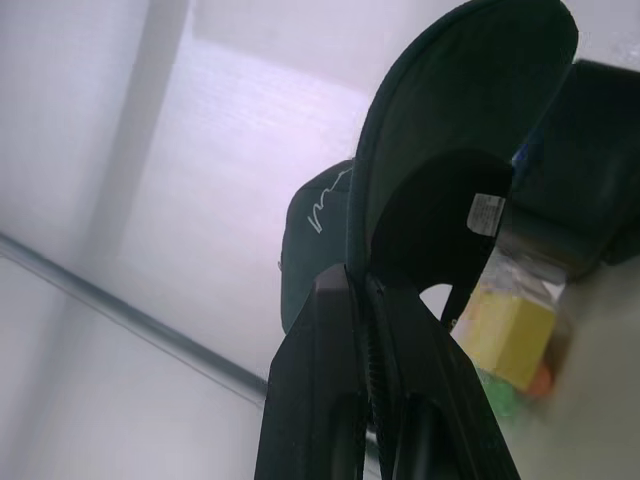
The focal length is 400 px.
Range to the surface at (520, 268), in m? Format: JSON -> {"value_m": 0.556}
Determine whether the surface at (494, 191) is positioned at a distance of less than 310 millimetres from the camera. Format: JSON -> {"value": true}
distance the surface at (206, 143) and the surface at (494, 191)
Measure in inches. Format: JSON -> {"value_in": 32.1}
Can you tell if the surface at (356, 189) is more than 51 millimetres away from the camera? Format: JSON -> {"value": true}
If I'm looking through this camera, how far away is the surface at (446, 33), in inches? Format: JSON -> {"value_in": 3.6}
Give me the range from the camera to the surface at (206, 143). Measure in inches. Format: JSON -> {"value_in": 35.1}
